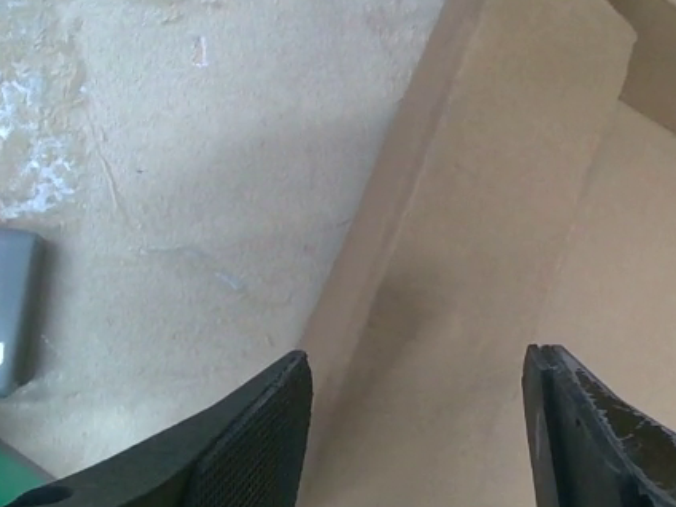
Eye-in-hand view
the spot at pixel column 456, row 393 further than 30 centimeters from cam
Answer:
No
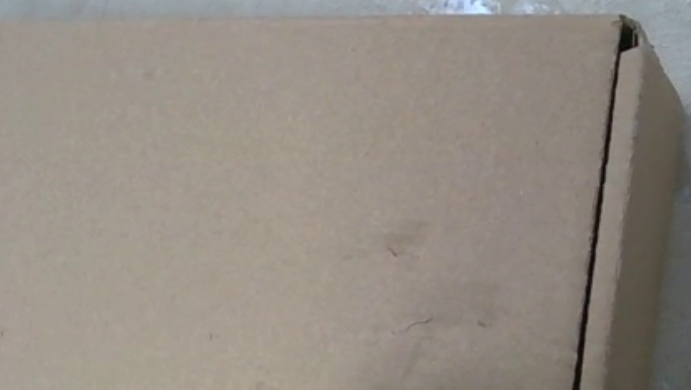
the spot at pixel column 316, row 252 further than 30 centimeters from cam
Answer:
No
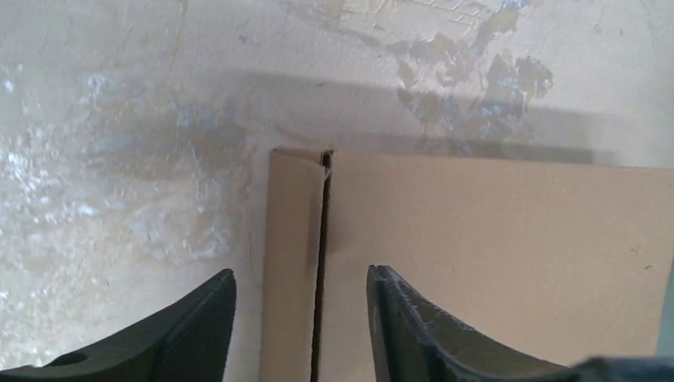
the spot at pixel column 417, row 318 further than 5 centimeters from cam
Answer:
Yes
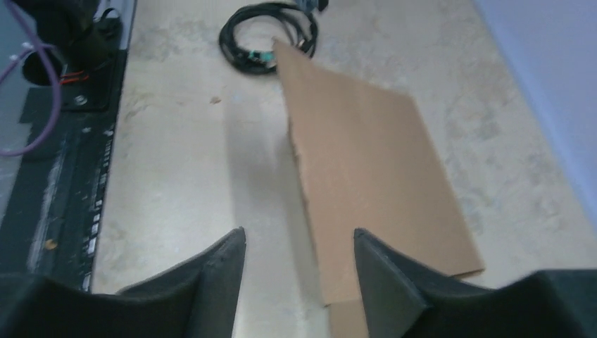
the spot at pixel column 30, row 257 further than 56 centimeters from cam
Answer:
No
